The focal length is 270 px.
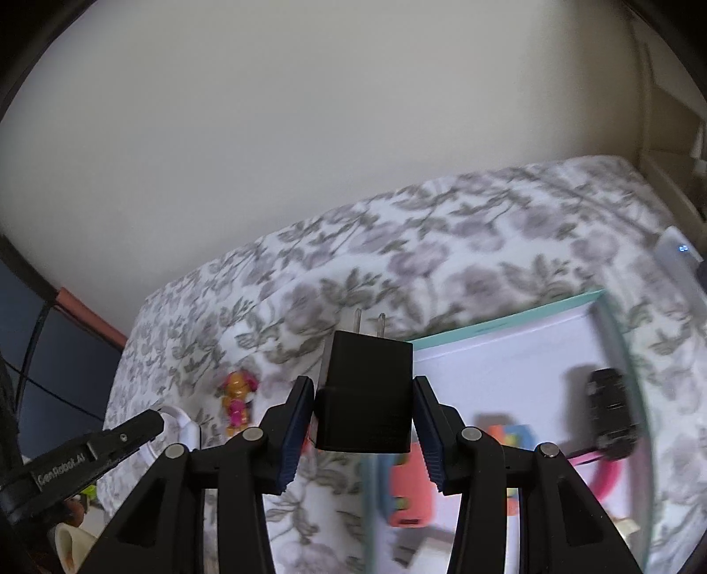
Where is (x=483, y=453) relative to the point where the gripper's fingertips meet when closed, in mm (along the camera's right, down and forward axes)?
(35, 5, -65)

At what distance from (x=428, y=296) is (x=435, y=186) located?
0.627 feet

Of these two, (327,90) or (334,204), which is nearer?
(327,90)

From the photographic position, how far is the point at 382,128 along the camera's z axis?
32.1 centimetres

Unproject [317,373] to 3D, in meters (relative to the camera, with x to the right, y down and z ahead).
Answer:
(-0.044, 0.066, 0.281)

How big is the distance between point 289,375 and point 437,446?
0.24 meters

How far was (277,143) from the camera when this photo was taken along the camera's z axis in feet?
1.14

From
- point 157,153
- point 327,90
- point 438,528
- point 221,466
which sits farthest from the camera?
point 157,153

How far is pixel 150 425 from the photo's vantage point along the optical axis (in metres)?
0.13

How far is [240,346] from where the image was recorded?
35.5cm

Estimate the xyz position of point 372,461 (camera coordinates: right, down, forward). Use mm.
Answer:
(11, 121, 195)

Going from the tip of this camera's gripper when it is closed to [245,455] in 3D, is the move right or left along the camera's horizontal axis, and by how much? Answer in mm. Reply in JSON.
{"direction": "left", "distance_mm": 34}

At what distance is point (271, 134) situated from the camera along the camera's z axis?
0.34 meters

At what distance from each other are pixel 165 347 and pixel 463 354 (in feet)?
1.84

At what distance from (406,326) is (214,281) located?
1.362 feet

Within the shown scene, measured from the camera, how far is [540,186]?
278 millimetres

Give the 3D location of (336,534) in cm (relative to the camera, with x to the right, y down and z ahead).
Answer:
(-2.0, 20.0, 18.3)

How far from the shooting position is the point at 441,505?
0.17 metres

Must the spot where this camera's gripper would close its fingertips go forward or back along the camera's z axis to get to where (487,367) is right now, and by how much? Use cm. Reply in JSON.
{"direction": "forward", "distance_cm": 8.0}

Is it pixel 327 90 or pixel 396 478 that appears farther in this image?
pixel 327 90

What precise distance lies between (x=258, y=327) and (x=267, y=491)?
0.31 meters

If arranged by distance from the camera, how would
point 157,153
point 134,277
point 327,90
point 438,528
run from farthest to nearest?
1. point 134,277
2. point 157,153
3. point 327,90
4. point 438,528

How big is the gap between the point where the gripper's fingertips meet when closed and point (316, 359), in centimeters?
17.0

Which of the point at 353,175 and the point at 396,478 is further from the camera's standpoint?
the point at 353,175

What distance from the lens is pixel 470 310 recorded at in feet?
0.80

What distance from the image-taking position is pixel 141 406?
0.41 metres

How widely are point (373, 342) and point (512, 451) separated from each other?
0.08 m
